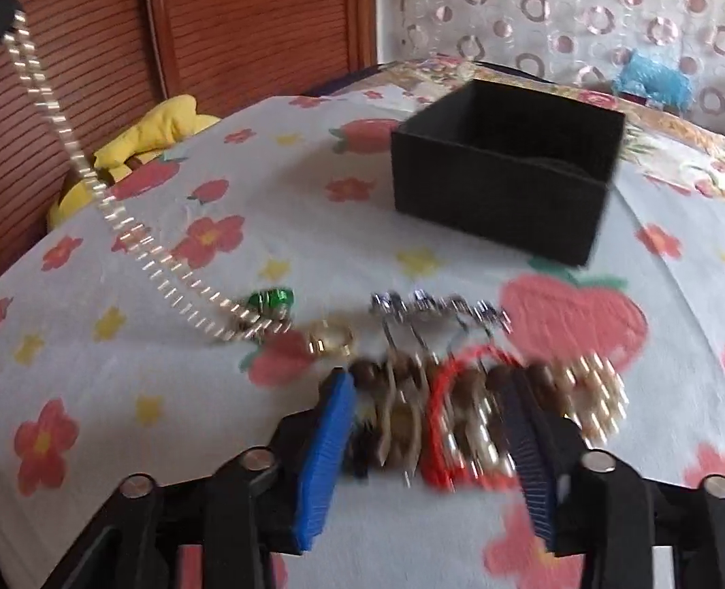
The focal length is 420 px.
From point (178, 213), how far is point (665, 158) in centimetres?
110.7

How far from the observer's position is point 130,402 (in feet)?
0.597

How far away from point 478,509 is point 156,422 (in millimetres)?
145

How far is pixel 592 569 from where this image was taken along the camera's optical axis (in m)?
0.047

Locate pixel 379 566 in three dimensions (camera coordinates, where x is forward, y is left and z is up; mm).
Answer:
(124, -2, -95)

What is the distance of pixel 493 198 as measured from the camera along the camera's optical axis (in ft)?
0.709

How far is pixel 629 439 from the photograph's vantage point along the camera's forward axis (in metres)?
0.140

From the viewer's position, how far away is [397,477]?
0.486ft

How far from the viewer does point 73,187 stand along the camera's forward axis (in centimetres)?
52.2

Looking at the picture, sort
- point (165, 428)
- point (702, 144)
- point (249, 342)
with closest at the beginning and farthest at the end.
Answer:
point (165, 428), point (249, 342), point (702, 144)

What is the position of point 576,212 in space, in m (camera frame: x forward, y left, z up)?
(0.191, -0.108, 0.042)

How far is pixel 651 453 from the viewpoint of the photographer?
133 millimetres

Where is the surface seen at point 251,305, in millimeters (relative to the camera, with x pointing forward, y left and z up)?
(214, 58, -6)

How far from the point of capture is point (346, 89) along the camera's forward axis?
1.078m

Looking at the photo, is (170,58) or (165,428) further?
(170,58)

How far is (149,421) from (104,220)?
221mm

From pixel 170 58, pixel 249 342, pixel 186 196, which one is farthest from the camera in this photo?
pixel 170 58

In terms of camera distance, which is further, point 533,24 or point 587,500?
point 533,24

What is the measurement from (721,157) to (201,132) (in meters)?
1.293

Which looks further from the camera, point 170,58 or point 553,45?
point 553,45

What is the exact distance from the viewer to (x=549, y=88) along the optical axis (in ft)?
3.830

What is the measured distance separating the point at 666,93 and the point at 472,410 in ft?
6.454

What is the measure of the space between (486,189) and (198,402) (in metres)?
0.182
